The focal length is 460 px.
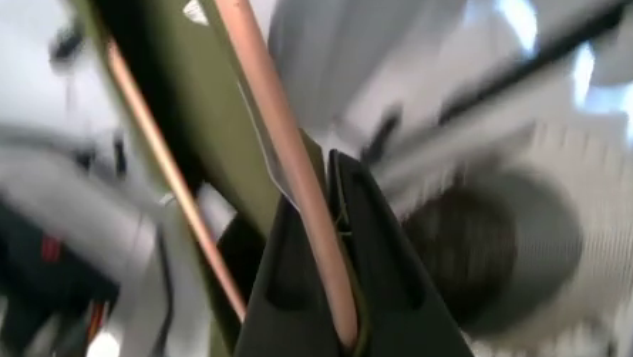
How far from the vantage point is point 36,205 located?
725 mm

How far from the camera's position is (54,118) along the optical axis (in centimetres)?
99.2

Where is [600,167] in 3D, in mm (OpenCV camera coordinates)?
(480, -19, 799)

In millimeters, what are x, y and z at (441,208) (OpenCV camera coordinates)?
(307, 73, 1151)

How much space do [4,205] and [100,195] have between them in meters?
0.149

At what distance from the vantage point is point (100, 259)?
734 mm

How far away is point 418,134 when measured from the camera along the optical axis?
1.207 metres

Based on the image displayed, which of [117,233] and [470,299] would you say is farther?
[470,299]

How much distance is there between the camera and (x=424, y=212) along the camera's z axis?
3.779 feet

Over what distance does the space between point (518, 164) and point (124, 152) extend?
0.828 m

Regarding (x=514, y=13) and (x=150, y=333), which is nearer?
(x=150, y=333)

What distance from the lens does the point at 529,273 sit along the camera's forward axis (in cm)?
99.9

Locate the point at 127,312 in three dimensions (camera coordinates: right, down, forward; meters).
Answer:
(-0.312, 0.221, 0.737)

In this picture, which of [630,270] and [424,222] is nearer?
[630,270]

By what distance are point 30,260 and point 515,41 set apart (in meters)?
1.314

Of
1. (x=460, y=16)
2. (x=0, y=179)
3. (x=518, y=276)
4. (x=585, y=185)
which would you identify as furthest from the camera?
(x=460, y=16)

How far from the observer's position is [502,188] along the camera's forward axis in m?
1.012

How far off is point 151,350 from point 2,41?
2.557ft

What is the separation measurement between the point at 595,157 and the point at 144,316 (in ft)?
2.612

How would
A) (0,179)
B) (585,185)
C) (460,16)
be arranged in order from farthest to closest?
(460,16)
(585,185)
(0,179)

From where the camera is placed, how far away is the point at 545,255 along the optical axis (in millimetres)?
989

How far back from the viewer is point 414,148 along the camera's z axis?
3.940 feet

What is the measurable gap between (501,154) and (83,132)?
885 millimetres
